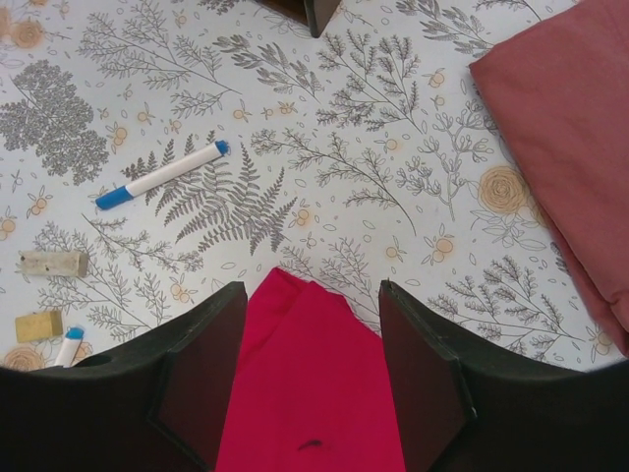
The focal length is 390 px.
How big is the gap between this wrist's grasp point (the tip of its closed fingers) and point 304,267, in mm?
169

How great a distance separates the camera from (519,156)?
295 mm

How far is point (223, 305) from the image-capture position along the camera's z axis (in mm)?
114

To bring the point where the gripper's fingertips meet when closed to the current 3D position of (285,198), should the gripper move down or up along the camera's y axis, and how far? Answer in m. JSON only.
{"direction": "up", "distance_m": 0.054}

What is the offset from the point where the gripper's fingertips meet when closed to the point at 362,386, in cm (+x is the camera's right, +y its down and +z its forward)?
(3.7, 9.1, 13.9)

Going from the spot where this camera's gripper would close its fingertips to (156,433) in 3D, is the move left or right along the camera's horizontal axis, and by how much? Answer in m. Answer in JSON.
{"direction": "left", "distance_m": 0.027}

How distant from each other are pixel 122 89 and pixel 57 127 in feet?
0.228

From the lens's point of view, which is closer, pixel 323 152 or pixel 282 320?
pixel 282 320

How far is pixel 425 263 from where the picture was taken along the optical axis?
1.015ft

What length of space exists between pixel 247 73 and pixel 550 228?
11.12 inches

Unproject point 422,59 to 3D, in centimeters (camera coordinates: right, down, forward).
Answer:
(9.1, -15.4, 32.6)

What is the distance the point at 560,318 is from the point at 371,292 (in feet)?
0.480

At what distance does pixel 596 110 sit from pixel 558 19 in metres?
0.078

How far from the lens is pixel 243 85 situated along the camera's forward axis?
1.110ft

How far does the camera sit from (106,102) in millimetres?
348

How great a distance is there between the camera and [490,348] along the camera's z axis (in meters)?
0.083

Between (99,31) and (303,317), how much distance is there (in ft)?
1.061

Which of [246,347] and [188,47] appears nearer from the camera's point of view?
[246,347]

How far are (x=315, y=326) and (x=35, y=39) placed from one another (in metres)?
0.374

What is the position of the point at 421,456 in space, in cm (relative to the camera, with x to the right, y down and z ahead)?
(2.5, 5.1, 9.1)

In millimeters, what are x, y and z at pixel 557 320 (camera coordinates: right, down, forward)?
(188, 62, 296)

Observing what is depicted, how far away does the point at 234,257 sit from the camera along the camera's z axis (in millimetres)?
324

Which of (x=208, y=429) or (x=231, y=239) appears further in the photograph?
(x=231, y=239)

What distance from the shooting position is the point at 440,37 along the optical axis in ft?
1.071

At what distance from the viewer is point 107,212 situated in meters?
0.338

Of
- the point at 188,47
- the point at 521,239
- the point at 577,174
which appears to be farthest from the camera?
the point at 188,47

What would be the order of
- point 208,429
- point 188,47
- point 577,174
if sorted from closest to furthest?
point 208,429 → point 577,174 → point 188,47
